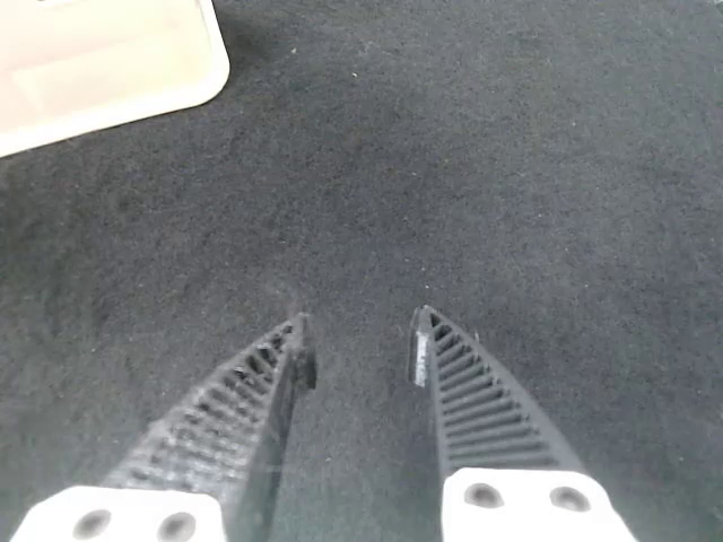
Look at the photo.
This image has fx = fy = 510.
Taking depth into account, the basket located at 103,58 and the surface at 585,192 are 184 mm apart.
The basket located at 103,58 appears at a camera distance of 184 mm.
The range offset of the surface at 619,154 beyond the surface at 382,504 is 42 mm.
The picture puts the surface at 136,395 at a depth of 172 mm.
